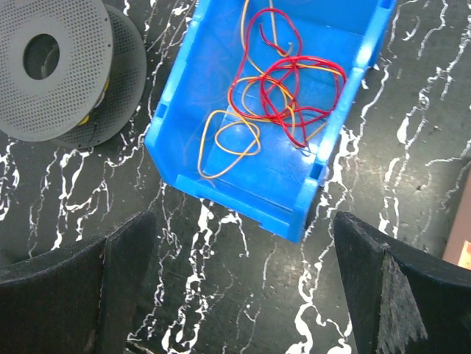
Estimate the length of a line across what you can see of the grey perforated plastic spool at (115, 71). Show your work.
Actual size ≈ 17.1 cm
Endpoints: (86, 147), (134, 25)
Apparent size = √((134 - 86)² + (147 - 25)²) = 131 px
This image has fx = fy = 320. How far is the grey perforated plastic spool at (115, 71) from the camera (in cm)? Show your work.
Distance = focal length × actual size / apparent size = 320 × 17.1 / 131 = 41.8 cm
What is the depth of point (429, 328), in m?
0.068
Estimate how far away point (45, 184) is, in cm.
43.9
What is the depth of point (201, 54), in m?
0.286
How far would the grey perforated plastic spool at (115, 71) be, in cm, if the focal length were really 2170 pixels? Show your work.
Distance = focal length × actual size / apparent size = 2170 × 17.1 / 131 = 283.3 cm
